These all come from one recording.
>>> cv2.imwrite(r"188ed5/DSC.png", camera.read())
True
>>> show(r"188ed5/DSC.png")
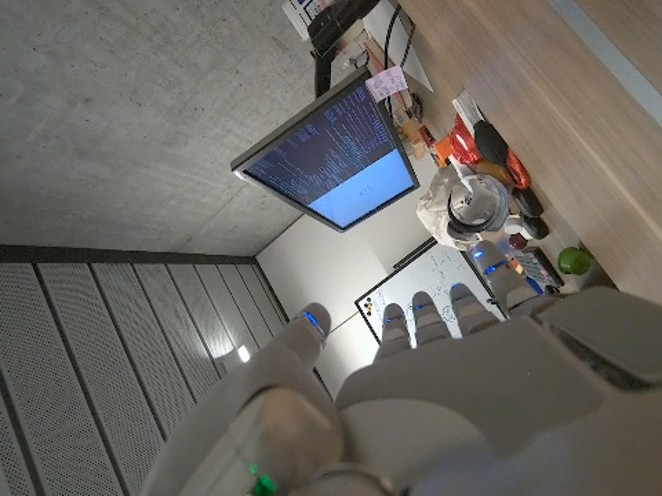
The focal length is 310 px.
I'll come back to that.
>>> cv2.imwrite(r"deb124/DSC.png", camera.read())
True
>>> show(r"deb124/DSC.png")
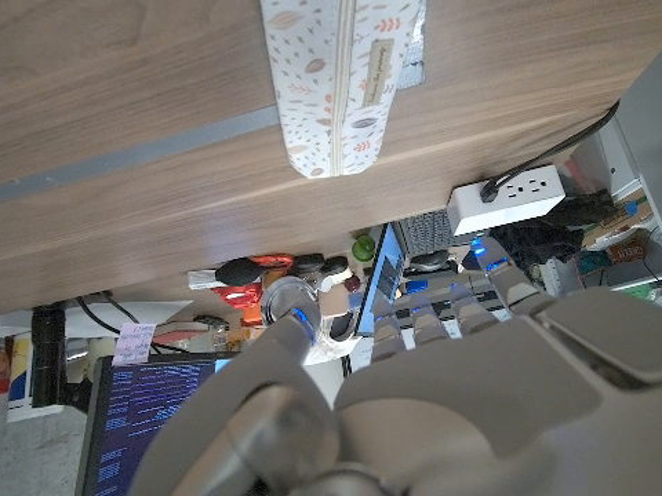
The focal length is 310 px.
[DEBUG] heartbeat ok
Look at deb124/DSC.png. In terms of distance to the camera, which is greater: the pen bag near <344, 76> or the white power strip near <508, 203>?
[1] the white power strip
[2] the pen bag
[1]
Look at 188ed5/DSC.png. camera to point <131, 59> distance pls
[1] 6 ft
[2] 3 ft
[2]
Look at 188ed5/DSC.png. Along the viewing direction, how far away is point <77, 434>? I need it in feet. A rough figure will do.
4 ft
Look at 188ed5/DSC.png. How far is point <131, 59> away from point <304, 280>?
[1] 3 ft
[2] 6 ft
[2]
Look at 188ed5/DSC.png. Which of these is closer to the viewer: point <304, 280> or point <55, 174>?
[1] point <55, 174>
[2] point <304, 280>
[1]
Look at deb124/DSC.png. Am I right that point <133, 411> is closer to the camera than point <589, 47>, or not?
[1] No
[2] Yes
[1]
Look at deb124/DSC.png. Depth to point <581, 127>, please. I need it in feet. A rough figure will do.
1 ft
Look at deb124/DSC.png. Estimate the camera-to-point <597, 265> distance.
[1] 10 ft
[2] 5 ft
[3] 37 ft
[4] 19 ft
[2]
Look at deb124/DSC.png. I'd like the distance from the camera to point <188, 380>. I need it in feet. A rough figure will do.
3 ft
